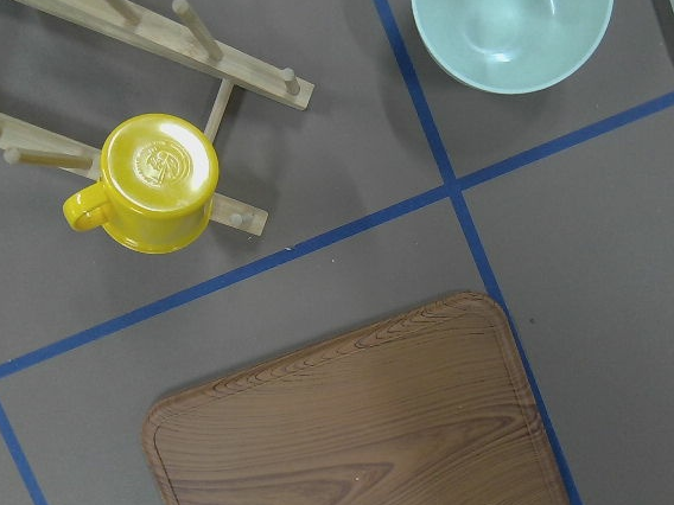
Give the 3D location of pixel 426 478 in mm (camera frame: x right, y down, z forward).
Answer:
(70, 177, 431)

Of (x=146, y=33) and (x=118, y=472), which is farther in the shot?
(x=118, y=472)

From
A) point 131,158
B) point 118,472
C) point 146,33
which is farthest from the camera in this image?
point 118,472

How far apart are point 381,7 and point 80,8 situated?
0.210 meters

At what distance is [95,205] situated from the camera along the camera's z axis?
12.80 inches

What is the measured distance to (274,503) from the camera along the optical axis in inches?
17.16

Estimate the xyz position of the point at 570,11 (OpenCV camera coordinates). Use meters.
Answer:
(0.164, -0.170, 0.381)

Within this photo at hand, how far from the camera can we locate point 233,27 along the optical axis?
417mm

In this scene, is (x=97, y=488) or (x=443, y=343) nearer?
(x=443, y=343)

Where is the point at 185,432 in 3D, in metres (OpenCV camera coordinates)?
(-0.117, 0.140, 0.433)

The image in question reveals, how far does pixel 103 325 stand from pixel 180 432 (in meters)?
0.103

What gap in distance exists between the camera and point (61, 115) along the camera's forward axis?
1.395ft

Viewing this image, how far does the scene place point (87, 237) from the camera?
1.423 feet

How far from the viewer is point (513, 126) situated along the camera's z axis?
42.1 cm

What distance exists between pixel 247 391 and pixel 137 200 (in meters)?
0.182

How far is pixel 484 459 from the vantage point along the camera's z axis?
42.9 centimetres

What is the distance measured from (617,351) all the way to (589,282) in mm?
61

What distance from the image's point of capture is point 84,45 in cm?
42.0

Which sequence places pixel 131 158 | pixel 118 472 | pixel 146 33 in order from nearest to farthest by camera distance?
pixel 131 158 → pixel 146 33 → pixel 118 472

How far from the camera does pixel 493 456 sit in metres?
0.429

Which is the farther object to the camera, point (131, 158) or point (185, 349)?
point (185, 349)

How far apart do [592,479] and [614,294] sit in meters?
0.152

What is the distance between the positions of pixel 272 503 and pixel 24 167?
32.4cm
